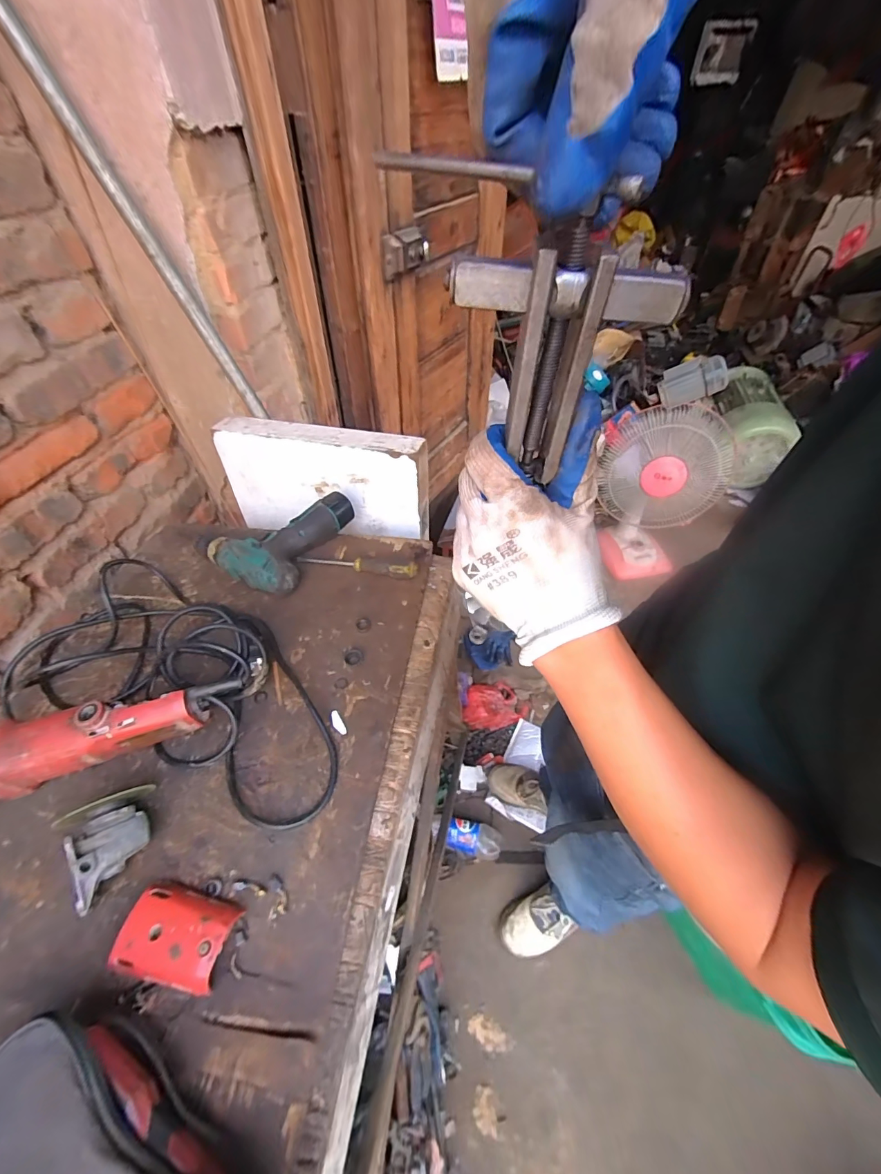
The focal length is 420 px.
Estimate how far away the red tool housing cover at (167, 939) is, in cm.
35.5
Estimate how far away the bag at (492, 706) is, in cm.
135.9
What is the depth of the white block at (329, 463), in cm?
74.6
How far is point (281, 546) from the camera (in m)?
0.622
